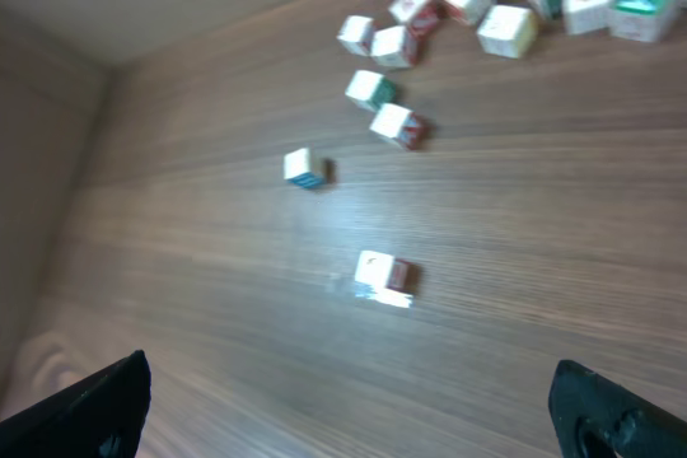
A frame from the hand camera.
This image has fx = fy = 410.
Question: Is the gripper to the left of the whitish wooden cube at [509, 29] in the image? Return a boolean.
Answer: True

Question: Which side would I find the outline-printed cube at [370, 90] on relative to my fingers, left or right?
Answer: right

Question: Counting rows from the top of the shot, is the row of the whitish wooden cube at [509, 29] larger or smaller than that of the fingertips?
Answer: Smaller

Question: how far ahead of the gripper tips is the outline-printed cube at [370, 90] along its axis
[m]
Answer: 0.361

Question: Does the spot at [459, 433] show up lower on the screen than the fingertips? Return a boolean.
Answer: True

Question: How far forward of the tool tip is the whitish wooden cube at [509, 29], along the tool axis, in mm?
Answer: 311

